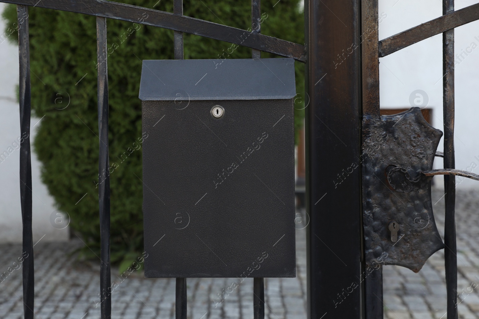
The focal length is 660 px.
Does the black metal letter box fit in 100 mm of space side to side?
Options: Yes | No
No
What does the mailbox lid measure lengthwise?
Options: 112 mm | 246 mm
246 mm
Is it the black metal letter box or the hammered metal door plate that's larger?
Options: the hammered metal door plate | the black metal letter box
the black metal letter box
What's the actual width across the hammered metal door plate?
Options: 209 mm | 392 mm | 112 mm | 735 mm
112 mm
